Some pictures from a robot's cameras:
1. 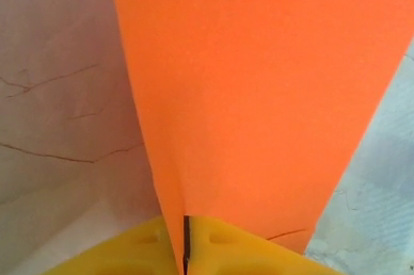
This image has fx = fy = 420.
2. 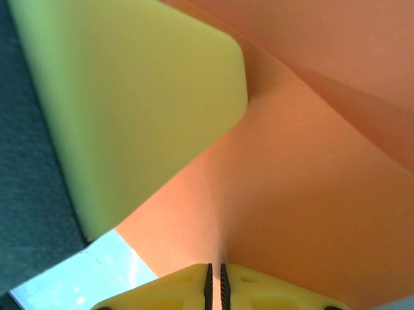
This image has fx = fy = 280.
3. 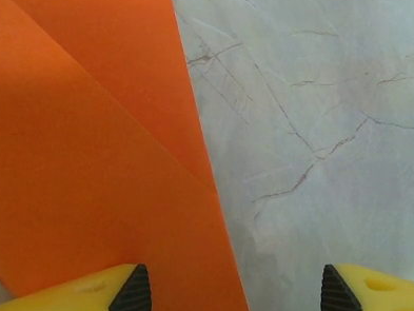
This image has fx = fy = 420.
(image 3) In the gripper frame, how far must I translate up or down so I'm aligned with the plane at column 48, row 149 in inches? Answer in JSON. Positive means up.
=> {"up_in": 1.3}
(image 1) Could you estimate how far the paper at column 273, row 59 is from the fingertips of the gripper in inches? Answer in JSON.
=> {"result_in": 1.8}
